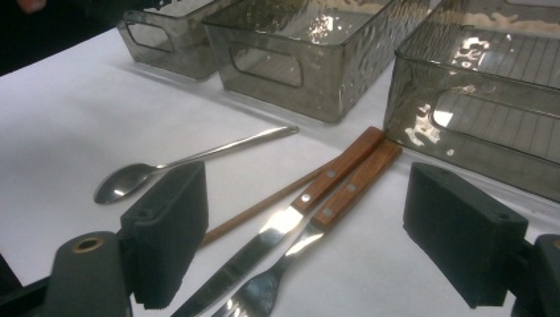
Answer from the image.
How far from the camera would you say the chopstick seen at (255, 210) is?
209 millimeters
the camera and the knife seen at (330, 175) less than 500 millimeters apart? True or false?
true
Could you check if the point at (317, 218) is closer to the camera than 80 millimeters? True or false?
false
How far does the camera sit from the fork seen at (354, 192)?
198 millimeters
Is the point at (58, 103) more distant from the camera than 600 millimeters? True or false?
false
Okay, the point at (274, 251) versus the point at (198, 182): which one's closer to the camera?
the point at (198, 182)
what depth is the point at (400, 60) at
187 millimeters
